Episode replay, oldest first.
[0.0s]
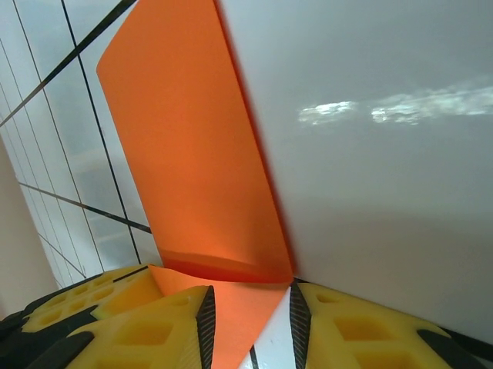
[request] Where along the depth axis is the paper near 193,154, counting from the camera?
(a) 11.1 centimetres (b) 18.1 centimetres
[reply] a
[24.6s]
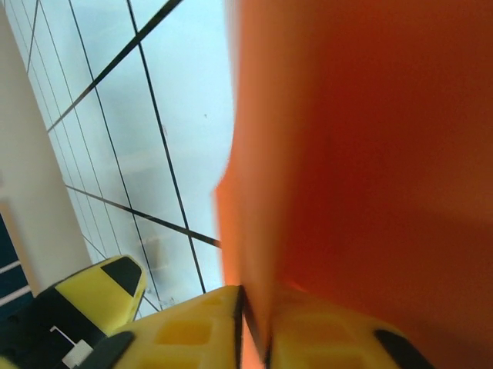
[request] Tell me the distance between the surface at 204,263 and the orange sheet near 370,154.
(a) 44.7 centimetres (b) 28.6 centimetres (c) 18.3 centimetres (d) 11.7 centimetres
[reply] d
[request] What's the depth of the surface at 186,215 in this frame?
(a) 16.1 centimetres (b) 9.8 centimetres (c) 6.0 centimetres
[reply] a
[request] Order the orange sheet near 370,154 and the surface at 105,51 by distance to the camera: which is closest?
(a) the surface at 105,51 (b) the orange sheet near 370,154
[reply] b
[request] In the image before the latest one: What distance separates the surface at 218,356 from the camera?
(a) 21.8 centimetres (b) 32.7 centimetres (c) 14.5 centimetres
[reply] c
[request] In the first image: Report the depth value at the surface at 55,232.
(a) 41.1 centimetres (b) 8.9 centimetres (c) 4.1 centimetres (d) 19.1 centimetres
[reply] a
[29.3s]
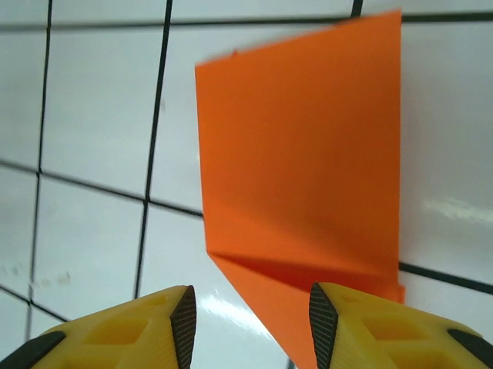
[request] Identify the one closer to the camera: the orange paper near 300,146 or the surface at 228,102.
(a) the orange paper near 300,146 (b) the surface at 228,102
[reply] a
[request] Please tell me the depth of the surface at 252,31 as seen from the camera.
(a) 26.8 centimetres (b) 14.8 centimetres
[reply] b
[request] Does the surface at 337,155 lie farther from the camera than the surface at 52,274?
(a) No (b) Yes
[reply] a
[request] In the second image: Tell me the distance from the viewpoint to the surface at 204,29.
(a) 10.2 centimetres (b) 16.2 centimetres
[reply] a
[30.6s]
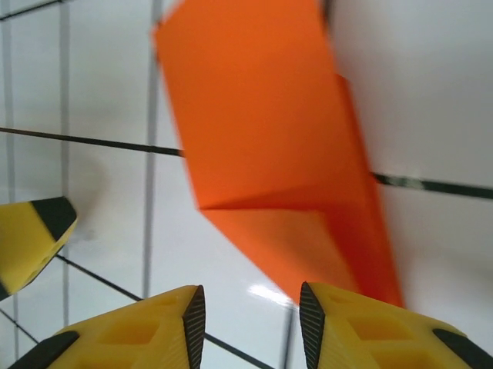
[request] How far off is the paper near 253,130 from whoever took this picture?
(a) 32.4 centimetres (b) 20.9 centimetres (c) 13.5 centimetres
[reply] c
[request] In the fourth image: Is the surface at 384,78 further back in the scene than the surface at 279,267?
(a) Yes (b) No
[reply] b
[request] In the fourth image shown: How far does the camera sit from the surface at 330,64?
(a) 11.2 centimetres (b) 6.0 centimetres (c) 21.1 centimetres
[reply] a
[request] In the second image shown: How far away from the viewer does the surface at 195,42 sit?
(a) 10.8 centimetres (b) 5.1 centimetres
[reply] a
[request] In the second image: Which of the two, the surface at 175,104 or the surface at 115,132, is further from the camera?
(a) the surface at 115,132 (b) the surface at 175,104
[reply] a
